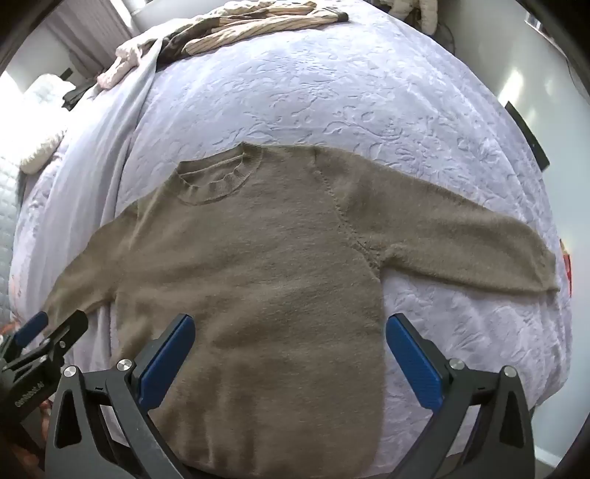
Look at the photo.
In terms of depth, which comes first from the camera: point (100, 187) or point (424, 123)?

point (424, 123)

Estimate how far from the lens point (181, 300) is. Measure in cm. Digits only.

27.8

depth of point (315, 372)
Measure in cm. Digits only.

22.5

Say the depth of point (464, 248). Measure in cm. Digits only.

22.9

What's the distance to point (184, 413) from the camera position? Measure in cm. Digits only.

22.5

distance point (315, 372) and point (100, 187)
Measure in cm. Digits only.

55.8

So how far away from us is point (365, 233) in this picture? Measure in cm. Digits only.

26.7

